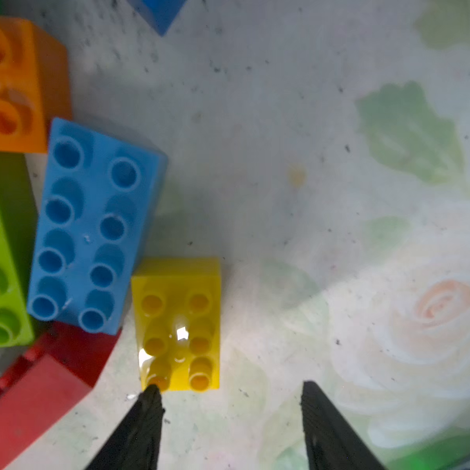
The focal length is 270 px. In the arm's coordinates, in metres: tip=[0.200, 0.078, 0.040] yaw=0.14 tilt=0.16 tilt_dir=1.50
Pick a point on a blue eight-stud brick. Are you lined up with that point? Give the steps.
Blue eight-stud brick: pixel (93, 228)
Going straight down, the gripper lands at: (224, 335)
Offset right in the picture ≈ -0.045 m
Offset up in the picture ≈ 0.054 m
Picture right, in the arm's axes = (cos(yaw), sin(yaw)) = (cos(0.14), sin(0.14)) = (0.990, 0.140)
Picture up, in the arm's axes = (-sin(yaw), cos(yaw)) = (-0.140, 0.990)
Move = offset right × picture right + offset up × picture up = -0.045 × (0.990, 0.140) + 0.054 × (-0.140, 0.990) = (-0.052, 0.047) m
Target = tip + move = (0.200, 0.078) + (-0.052, 0.047) = (0.148, 0.125) m
Length of the move = √((-0.052)² + 0.047²) = 0.070 m
Lined up (within 0.02 m)? 0.070 ≥ 0.02, so no
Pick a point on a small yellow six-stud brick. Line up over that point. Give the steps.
Small yellow six-stud brick: pixel (177, 326)
Going straight down, the gripper lands at: (224, 335)
Offset right in the picture ≈ -0.019 m
Offset up in the picture ≈ 0.018 m
Picture right, in the arm's axes = (cos(yaw), sin(yaw)) = (cos(0.14), sin(0.14)) = (0.990, 0.140)
Picture up, in the arm's axes = (-sin(yaw), cos(yaw)) = (-0.140, 0.990)
Move = offset right × picture right + offset up × picture up = -0.019 × (0.990, 0.140) + 0.018 × (-0.140, 0.990) = (-0.021, 0.015) m
Target = tip + move = (0.200, 0.078) + (-0.021, 0.015) = (0.179, 0.093) m
Length of the move = √((-0.021)² + 0.015²) = 0.026 m
Lined up to begin with (within 0.02 m)? 0.026 ≥ 0.02, so no
